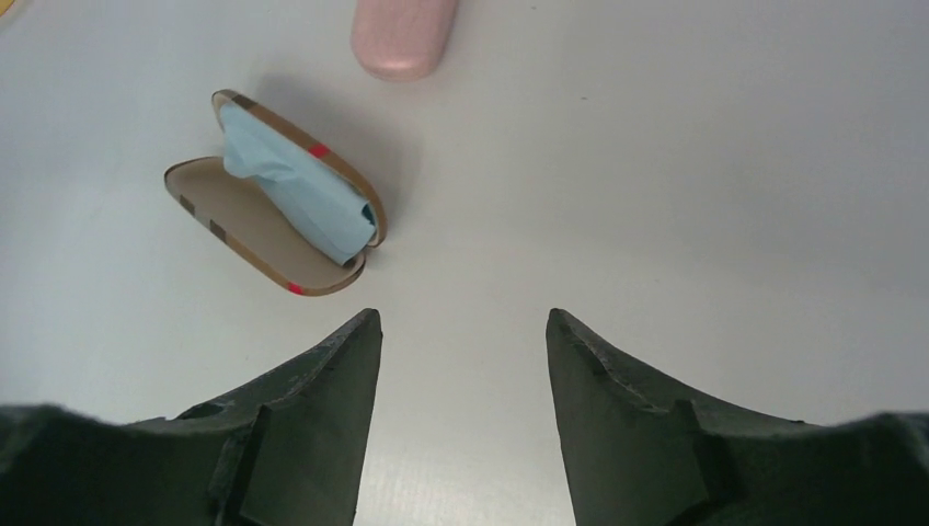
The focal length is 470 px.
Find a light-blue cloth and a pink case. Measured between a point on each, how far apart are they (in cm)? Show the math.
Light-blue cloth: pixel (314, 196), depth ≈ 31.7 cm
Pink case: pixel (401, 27), depth ≈ 30.3 cm
Gap in the image plane ≈ 12.3 cm
Depth gap = 31.7 - 30.3 = 1.4 cm
Total distance = √(gap in the image plane² + depth gap²) = √(12.3² + 1.4²) = 12.4 cm
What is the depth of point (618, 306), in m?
0.274
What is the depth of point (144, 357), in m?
0.369
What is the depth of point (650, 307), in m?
0.269
